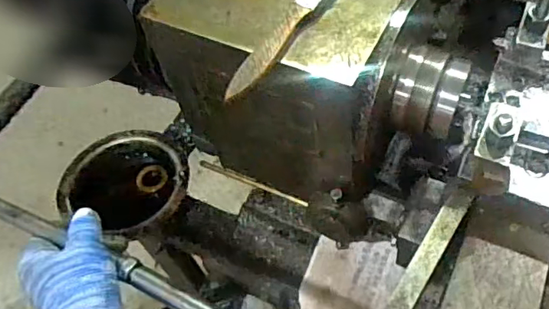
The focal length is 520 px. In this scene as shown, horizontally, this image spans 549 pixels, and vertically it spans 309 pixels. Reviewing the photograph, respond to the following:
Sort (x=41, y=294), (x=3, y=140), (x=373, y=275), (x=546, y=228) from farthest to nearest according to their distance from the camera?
(x=3, y=140) → (x=373, y=275) → (x=41, y=294) → (x=546, y=228)

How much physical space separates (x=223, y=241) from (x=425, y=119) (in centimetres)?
33.0

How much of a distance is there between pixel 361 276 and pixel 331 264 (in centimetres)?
3.5

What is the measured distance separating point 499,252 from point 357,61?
19.6 centimetres

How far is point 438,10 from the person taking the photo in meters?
0.634

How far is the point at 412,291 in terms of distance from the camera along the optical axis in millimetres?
379

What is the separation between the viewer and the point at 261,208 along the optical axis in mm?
619

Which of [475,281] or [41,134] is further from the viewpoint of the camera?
[41,134]

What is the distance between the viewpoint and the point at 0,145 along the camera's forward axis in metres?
1.553

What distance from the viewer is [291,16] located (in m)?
0.363

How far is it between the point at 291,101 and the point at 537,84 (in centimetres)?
22.4

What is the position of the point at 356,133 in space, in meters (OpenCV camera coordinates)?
(0.061, -0.015, 0.379)

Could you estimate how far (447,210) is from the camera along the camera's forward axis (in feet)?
1.327

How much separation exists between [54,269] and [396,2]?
338mm

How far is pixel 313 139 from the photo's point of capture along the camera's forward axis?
0.414m

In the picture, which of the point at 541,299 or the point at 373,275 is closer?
the point at 541,299

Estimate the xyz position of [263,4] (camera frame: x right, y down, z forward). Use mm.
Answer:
(-8, -112, 386)

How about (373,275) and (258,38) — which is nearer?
(258,38)

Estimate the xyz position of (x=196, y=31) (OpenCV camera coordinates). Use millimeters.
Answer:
(-54, -88, 376)

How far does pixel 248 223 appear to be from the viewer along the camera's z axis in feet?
2.074

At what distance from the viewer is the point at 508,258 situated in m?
0.395

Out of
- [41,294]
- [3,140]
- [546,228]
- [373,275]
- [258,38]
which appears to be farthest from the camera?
[3,140]
